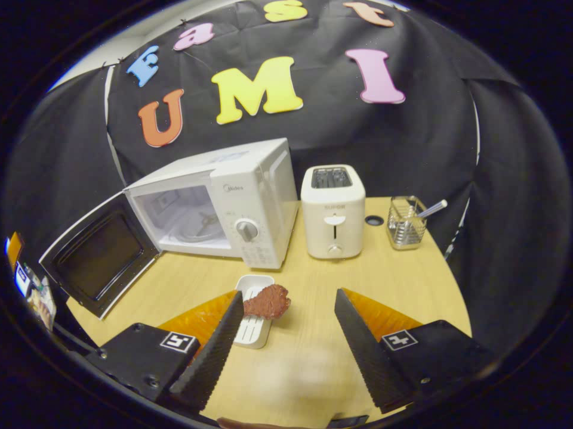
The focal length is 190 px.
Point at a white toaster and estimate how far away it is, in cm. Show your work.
Pixel: (333, 188)
Endpoints: (302, 211), (364, 211)
Size in pixels = 364 - 302 = 62 px
Actual size ≈ 11.6 cm
Distance from the camera = focal length × actual size / size in pixels = 190 × 11.6 / 62 = 35.5 cm
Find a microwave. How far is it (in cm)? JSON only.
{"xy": [224, 207], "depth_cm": 31.8}
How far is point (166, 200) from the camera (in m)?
0.571
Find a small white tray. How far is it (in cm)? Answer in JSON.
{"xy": [251, 337], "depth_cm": 23.2}
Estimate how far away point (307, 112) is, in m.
0.588
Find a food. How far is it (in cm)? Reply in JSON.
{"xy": [267, 305], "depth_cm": 23.5}
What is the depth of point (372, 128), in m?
0.560
